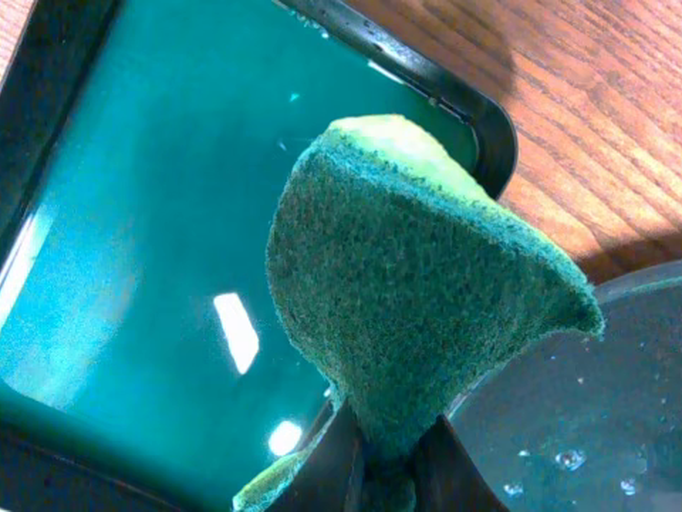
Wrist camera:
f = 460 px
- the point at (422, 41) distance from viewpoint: 0.213 m
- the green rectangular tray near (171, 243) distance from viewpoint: 0.237 m
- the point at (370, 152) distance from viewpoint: 0.084 m
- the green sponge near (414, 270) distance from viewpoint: 0.074 m
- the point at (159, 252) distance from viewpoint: 0.238 m
